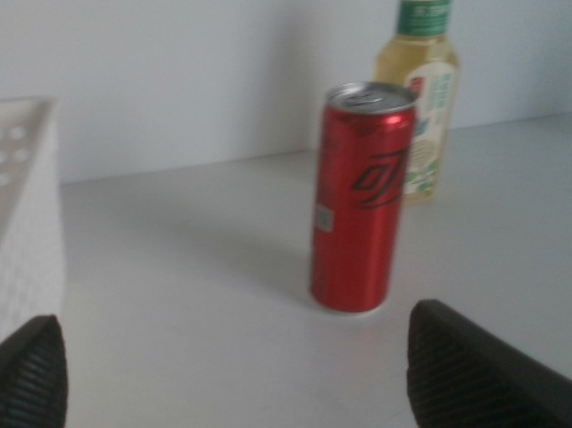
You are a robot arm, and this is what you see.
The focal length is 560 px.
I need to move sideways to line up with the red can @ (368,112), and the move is 7.8cm right.
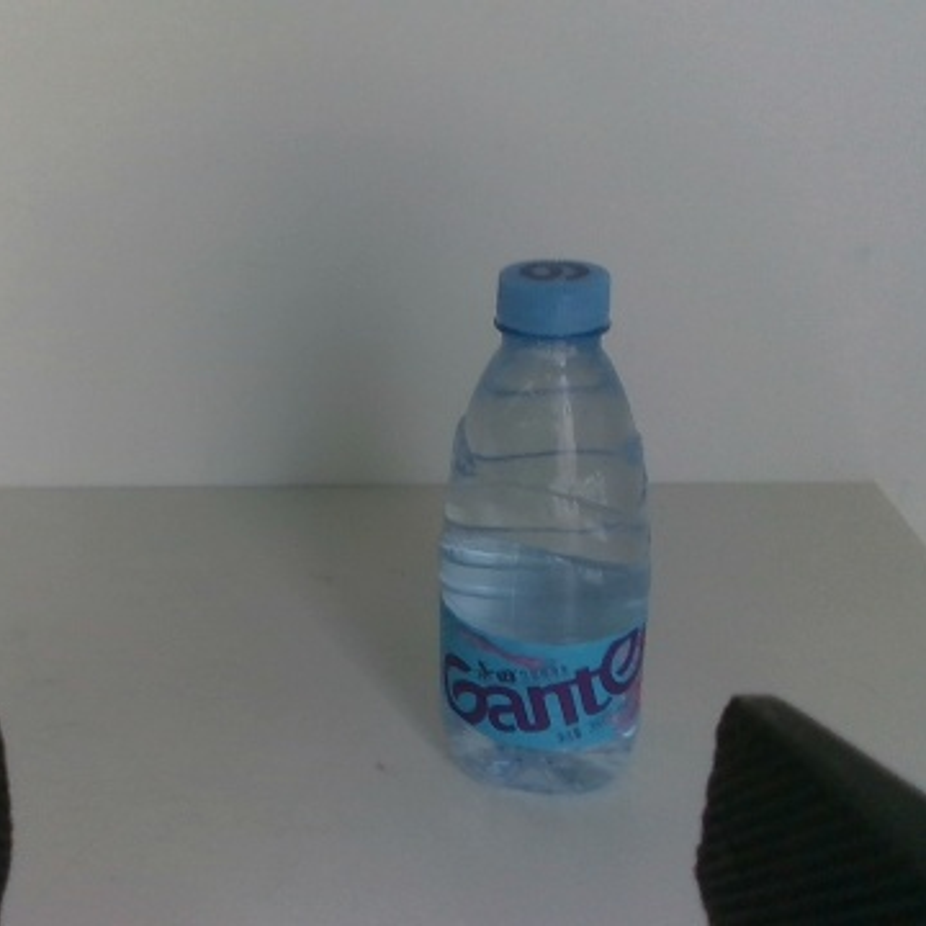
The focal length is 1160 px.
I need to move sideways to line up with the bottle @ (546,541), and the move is 6.4cm right.
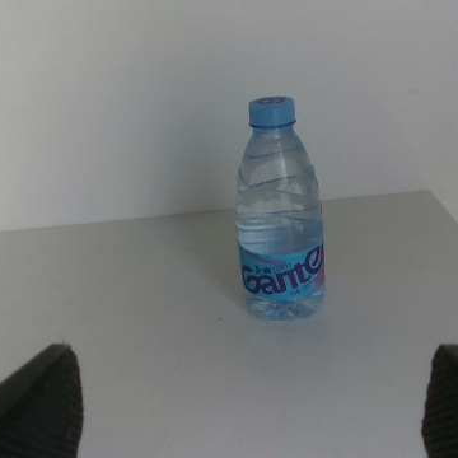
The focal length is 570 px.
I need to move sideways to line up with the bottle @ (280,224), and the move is 3.1cm right.
